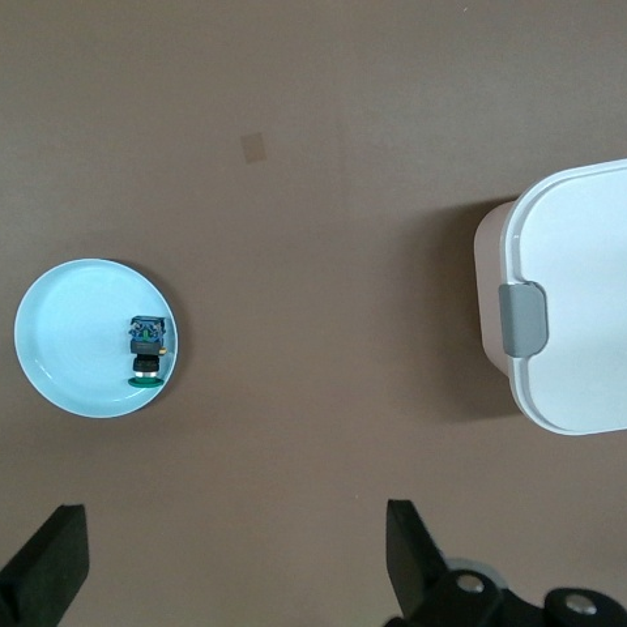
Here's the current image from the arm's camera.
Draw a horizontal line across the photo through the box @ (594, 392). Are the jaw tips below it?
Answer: yes
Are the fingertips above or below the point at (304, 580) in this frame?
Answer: above
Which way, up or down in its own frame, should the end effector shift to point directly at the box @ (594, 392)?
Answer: down
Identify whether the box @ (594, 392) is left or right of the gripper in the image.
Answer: right
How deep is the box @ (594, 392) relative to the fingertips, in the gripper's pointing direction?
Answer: 282 mm
